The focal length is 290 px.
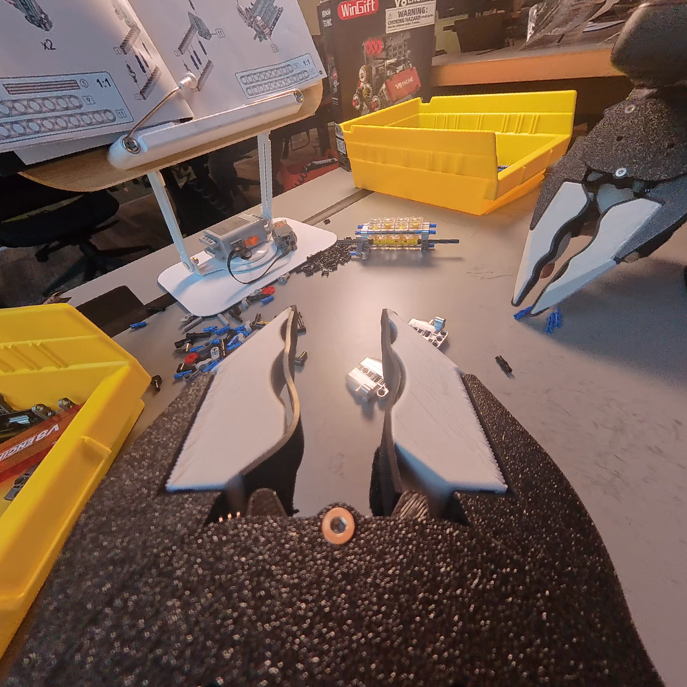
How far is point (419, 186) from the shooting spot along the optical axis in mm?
453

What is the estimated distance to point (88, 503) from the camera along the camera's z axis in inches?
7.02

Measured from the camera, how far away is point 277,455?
0.07m

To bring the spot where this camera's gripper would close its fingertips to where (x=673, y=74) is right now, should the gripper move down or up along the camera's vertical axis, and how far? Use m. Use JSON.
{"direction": "up", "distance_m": 0.120}

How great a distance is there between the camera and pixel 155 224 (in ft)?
8.18

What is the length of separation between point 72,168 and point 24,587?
0.879 feet

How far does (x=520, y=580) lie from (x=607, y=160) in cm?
29.2

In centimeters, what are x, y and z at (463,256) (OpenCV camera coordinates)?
(14.5, -10.5, 34.9)

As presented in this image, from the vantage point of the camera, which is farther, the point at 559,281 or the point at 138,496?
the point at 559,281

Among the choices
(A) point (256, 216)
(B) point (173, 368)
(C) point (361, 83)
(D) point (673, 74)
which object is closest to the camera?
(D) point (673, 74)

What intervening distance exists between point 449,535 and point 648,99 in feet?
1.03

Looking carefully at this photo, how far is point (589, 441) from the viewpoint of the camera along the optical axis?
0.605 feet

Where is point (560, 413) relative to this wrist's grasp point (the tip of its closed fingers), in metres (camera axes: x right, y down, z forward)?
(0.151, 0.063, 0.047)

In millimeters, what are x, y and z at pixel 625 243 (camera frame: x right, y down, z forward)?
(203, -71, 207)

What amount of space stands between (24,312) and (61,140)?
117 millimetres

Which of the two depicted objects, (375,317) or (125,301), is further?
(125,301)

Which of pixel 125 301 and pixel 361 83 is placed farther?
pixel 361 83

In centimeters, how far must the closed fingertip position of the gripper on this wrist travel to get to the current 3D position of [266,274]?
25.3

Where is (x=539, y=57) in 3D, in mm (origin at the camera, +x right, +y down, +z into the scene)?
(322, -472, 475)

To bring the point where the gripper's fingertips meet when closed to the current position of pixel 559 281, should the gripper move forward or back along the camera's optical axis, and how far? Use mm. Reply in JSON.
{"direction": "forward", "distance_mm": 82}

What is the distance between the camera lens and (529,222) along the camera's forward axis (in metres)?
0.39

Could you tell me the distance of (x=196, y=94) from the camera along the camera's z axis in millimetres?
261

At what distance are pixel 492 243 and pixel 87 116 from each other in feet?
1.31

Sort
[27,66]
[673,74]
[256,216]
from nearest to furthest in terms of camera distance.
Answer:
1. [673,74]
2. [27,66]
3. [256,216]

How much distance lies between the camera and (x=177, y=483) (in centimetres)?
6.2

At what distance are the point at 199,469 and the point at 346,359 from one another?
199 mm

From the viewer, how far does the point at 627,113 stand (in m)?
0.20
